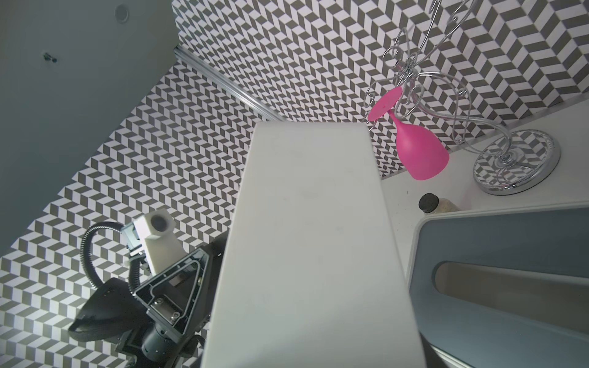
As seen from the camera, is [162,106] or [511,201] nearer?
[511,201]

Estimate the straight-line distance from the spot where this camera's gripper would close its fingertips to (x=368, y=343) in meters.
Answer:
0.04

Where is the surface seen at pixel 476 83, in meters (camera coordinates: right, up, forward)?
(0.392, 0.228, 0.471)

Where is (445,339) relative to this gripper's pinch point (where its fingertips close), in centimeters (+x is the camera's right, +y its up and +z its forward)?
(12.0, -7.3, 8.9)

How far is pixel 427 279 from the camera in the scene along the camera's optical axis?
21.6cm

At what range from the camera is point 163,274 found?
0.21 meters

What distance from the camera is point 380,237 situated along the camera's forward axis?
72 millimetres

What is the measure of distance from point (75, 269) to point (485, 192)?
1.11 meters

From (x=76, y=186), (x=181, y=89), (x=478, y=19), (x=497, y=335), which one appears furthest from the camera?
(x=181, y=89)

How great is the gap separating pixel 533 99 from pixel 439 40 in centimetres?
24.0

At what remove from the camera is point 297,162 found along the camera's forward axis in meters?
0.09

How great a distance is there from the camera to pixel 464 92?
1.633ft

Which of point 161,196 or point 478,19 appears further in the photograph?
point 161,196

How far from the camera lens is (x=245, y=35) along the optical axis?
0.61m

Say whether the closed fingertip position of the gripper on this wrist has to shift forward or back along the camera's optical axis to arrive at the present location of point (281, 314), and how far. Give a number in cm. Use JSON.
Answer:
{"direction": "back", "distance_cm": 3.6}

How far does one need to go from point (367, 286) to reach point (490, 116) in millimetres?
665

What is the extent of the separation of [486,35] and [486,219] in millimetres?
413

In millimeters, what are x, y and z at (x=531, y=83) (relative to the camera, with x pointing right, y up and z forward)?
(468, 206, 425)

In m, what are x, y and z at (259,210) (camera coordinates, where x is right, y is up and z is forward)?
(-0.017, -0.007, 0.076)

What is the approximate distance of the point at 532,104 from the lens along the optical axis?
45.2cm

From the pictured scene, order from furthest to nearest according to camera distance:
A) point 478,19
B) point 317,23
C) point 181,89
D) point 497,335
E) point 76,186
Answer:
point 181,89, point 76,186, point 317,23, point 478,19, point 497,335

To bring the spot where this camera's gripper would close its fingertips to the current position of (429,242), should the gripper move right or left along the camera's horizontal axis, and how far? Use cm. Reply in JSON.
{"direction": "right", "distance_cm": 13.2}

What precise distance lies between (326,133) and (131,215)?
81.5 cm

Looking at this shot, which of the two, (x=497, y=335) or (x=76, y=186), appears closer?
(x=497, y=335)

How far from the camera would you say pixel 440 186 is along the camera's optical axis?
1.887 feet

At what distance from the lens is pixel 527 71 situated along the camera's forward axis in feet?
1.35

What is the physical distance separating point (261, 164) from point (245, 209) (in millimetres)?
21
